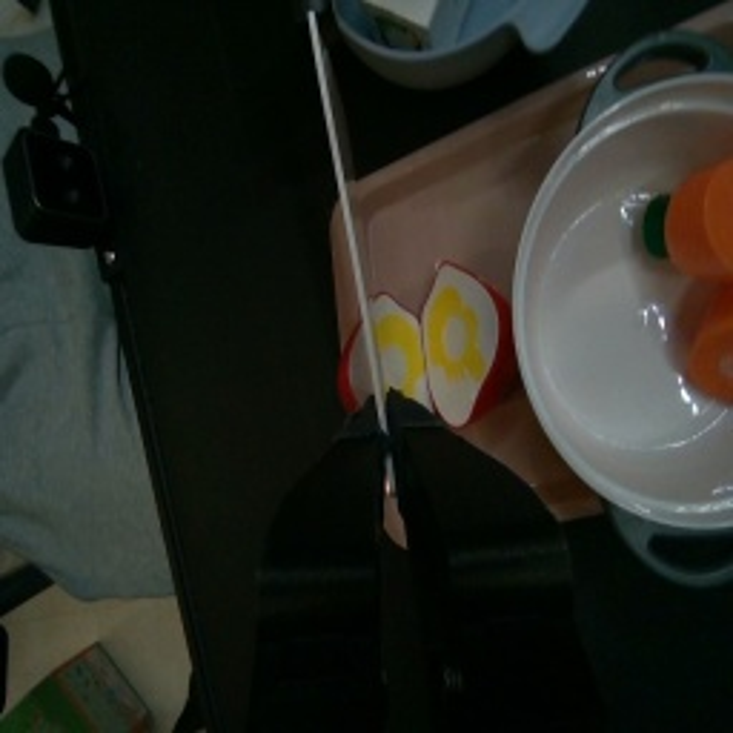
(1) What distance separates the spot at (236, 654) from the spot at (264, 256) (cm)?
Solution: 18.3 centimetres
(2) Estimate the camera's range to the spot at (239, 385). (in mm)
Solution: 278 millimetres
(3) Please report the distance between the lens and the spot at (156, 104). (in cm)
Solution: 30.7 centimetres
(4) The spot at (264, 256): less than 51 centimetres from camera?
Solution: yes
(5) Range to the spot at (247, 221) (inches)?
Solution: 11.1 inches
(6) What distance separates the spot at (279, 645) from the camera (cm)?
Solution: 7.0 centimetres
